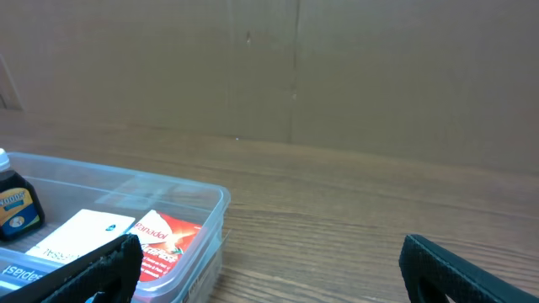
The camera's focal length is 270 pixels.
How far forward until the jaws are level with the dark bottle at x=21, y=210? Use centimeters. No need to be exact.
20 cm.
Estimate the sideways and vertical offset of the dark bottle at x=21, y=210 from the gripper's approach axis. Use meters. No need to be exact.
Left by 0.31 m, down by 0.14 m.
